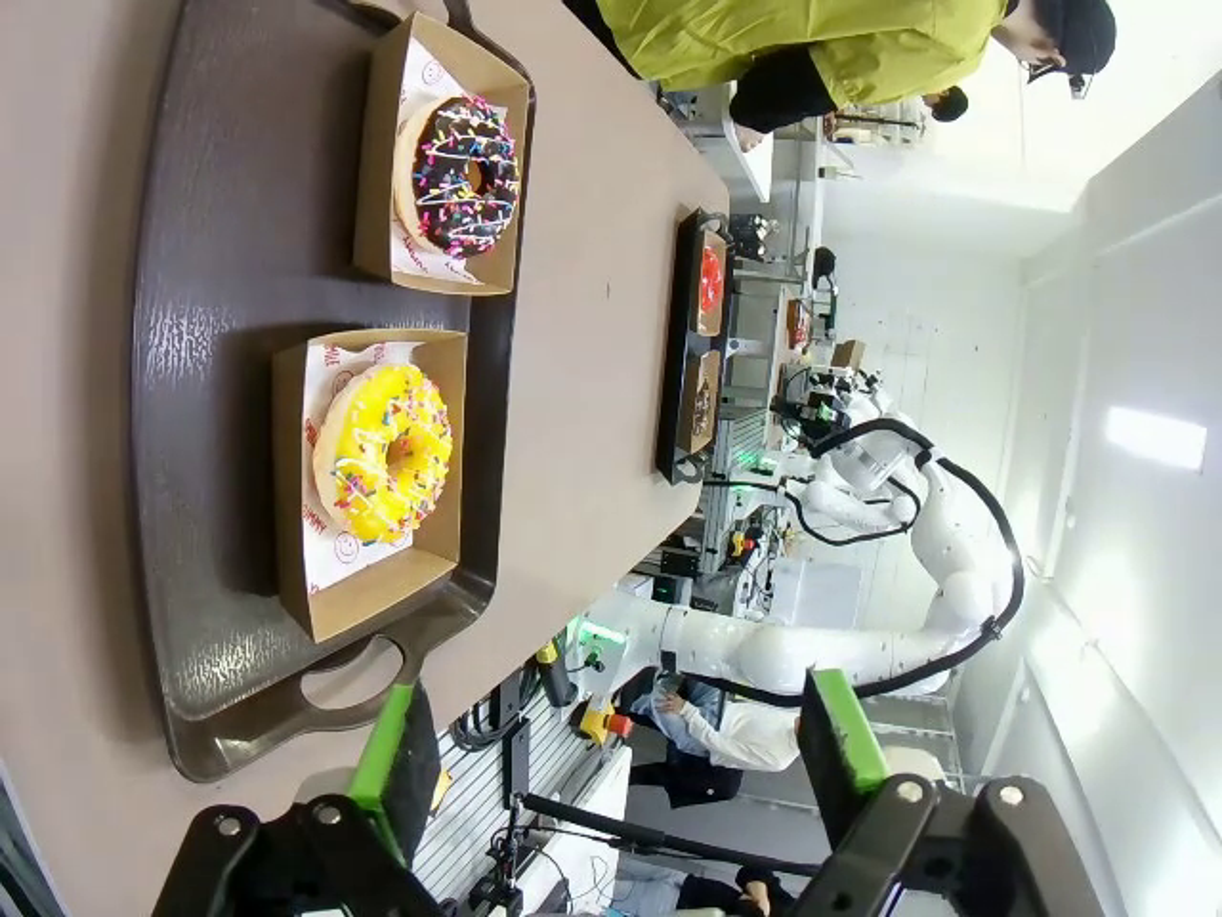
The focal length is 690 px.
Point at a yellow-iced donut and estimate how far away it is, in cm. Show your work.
Pixel: (384, 447)
Opposite edges: (382, 367), (382, 541)
Size in pixels = 541 - 367 = 174 px
Actual size ~ 8.8 cm
Depth = focal length * actual size / size in pixels = 690 * 8.8 / 174 = 34.9 cm
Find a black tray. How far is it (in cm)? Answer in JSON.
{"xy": [243, 276], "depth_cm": 27.0}
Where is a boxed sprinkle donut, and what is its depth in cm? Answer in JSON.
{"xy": [440, 191], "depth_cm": 33.7}
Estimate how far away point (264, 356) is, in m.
0.291
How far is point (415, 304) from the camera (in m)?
0.393
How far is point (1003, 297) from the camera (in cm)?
428.3
